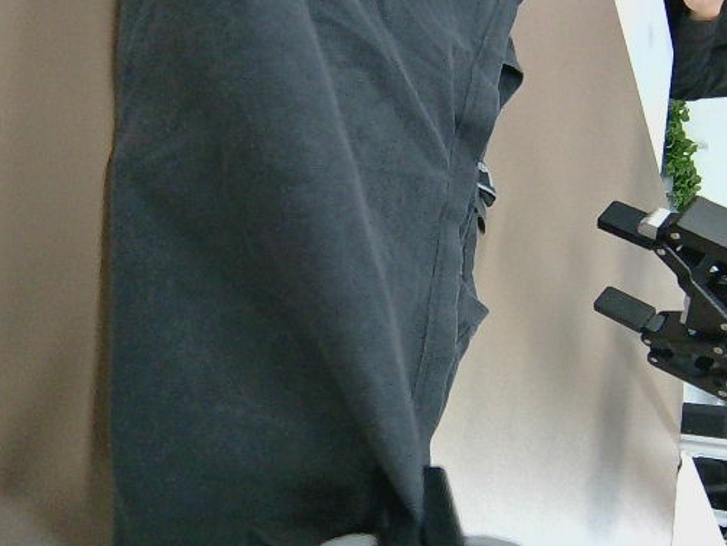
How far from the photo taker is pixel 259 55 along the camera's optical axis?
0.172m

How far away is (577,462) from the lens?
61.2 centimetres

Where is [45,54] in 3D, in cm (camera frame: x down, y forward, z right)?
(-6.4, 19.4, -9.3)

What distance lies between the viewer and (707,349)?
0.409 meters

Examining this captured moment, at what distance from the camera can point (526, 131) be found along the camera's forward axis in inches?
21.15

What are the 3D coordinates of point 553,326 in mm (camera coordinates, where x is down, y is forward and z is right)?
(45, 570, 160)

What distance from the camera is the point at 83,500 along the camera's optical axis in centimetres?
19.8

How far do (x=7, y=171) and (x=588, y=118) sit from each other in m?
0.638

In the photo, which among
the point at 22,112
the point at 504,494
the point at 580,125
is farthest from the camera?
the point at 580,125

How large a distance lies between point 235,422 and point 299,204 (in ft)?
0.196

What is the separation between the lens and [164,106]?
19.7 centimetres

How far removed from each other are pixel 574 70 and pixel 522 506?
1.384 feet

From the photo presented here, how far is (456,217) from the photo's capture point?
39.0 centimetres

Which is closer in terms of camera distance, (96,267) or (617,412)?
(96,267)

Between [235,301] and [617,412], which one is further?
[617,412]

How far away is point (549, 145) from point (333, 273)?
0.473 m

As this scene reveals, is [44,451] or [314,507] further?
[44,451]

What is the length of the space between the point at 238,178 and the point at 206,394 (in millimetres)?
58

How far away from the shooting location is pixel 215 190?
182mm

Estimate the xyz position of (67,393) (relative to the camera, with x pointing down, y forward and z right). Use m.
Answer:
(0.035, 0.195, -0.086)

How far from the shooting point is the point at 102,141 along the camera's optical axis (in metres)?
0.208

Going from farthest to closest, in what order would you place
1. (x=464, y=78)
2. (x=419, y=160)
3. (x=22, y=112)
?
(x=464, y=78) > (x=419, y=160) > (x=22, y=112)

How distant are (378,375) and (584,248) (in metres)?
0.554
